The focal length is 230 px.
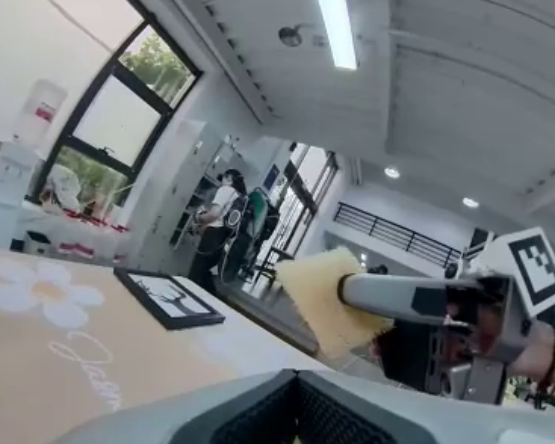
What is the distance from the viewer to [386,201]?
16.321 ft

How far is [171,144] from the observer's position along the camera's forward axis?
2524 millimetres

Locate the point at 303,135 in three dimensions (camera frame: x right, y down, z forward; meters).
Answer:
(0.386, -1.366, 3.514)

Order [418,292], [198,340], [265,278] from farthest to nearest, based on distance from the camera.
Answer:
[265,278] > [198,340] > [418,292]

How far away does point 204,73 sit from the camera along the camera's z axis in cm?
281.7

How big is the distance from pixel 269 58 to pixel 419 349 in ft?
10.565

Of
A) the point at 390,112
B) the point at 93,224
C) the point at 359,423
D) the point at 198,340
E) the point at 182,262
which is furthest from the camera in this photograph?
the point at 182,262

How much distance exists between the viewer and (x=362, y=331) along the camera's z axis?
16.3 cm

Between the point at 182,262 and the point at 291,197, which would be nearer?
the point at 182,262

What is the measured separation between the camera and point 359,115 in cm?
278.1

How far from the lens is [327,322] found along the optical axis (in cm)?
16.9

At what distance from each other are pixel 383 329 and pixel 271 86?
3.571 metres

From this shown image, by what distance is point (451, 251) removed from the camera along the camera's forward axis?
13.569ft

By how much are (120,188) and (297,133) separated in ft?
8.550

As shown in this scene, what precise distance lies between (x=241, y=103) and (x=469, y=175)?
3307 mm

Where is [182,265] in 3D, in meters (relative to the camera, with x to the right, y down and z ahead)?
(-1.213, 0.521, 2.761)

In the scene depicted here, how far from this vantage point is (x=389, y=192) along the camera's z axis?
197.28 inches

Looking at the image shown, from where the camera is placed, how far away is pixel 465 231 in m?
4.114

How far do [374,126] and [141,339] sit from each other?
325.7 cm

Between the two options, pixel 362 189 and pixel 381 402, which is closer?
pixel 381 402

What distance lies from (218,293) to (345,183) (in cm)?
428.1

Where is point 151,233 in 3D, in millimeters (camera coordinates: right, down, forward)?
(-1323, 91, 2274)

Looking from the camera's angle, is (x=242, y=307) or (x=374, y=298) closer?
(x=374, y=298)
